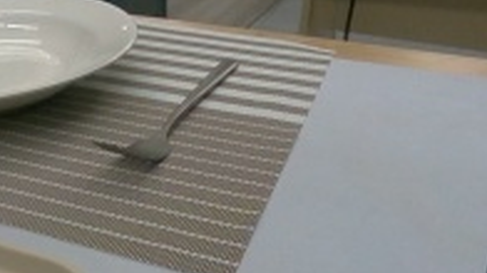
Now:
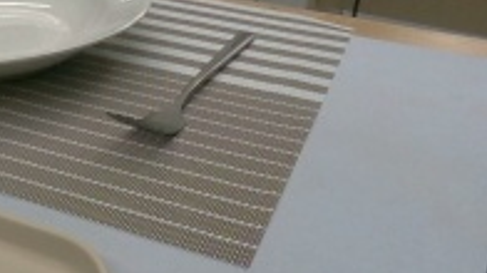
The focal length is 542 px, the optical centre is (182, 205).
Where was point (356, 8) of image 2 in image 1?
[348, 28]
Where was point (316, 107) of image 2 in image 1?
[297, 129]
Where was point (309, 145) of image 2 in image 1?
[289, 165]
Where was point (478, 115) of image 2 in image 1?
[453, 130]
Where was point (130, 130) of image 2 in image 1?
[118, 157]
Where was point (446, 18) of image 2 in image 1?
[436, 35]
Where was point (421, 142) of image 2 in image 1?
[397, 158]
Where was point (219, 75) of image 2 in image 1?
[204, 102]
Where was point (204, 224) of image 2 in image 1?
[188, 244]
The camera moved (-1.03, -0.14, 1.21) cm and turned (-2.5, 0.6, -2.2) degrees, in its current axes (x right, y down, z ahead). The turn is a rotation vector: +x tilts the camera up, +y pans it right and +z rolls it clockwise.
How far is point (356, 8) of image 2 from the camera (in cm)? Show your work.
In image 1: (348, 28)
Lens distortion: small
Without the rotation = (348, 28) rotated by (2.5, -0.6, 2.2) degrees = (351, 9)
Shift in x = 351 - 356 = -5 px, too small to triangulate
Estimated depth ≈ 146.7 cm
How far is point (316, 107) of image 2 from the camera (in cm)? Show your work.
In image 1: (297, 129)
Lens distortion: small
Without the rotation = (297, 129) rotated by (2.5, -0.6, 2.2) degrees = (295, 109)
Shift in x = 295 - 316 = -21 px
Pixels from centre = 295 - 182 = 113 px
Depth = (focal length * move right - pixels from centre * move ahead) / shift = (542 * (-1.03) - 113 * 1.21) / (-21) = (-558.26 - 136.73) / (-21) = -694.99 / (-21) = 33.1 cm
